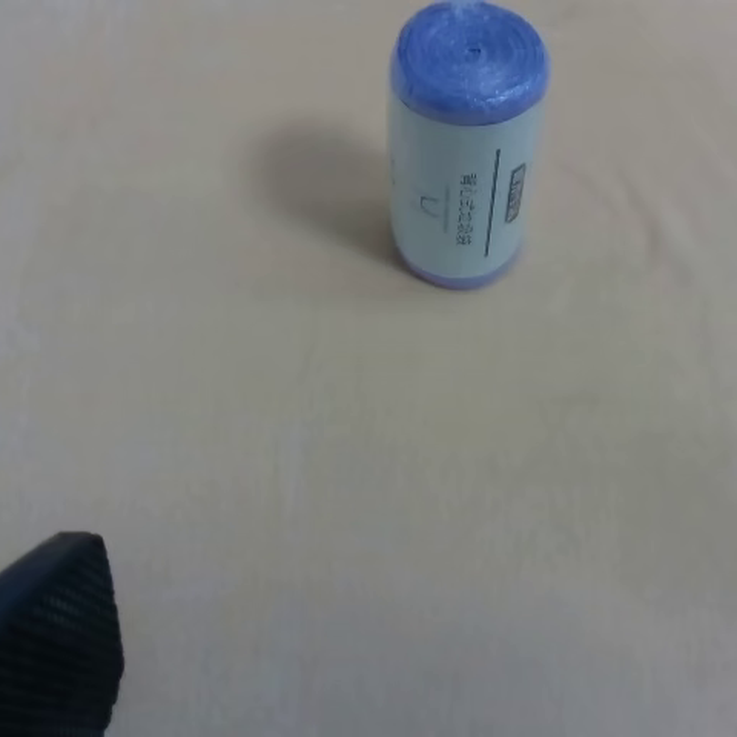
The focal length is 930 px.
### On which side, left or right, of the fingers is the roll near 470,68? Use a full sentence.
Horizontally, the roll near 470,68 is offset from the gripper to the right.

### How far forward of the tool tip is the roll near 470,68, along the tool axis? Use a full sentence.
The axial distance from the jaws to the roll near 470,68 is 271 millimetres.

